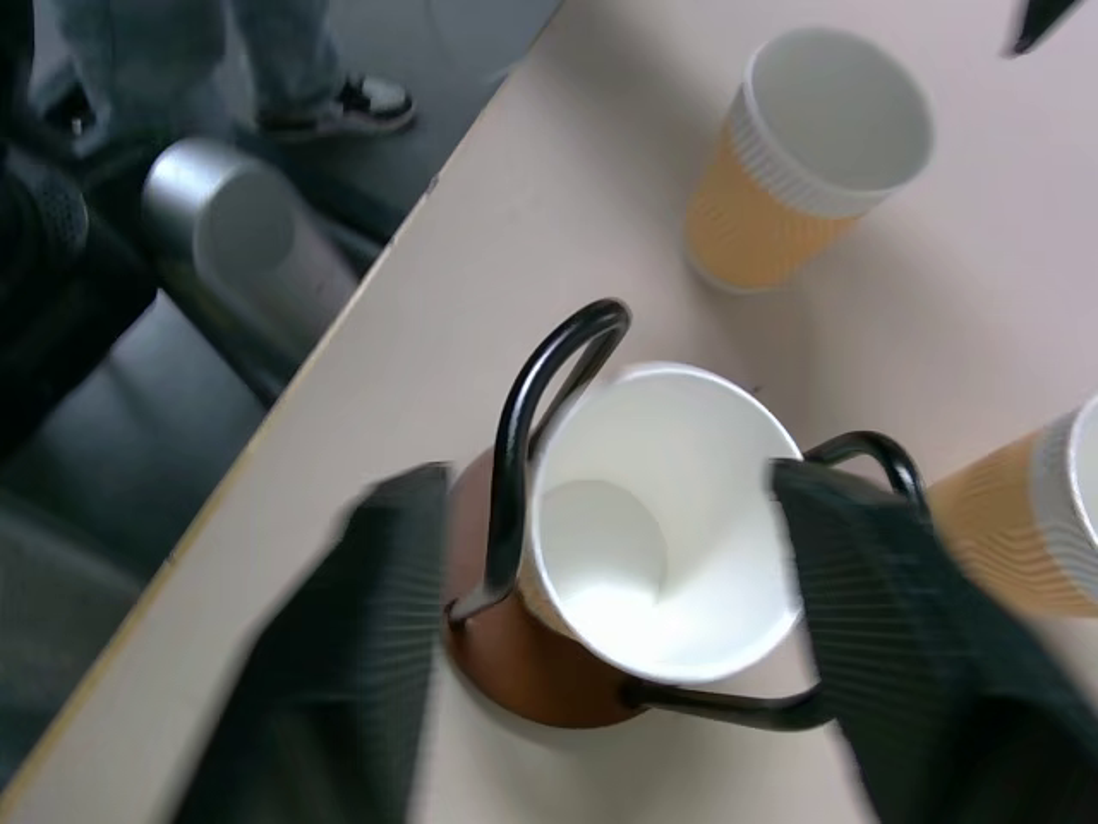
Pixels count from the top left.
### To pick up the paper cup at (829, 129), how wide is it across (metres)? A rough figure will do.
Around 0.06m

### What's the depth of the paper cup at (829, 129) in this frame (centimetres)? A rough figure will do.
Around 25cm

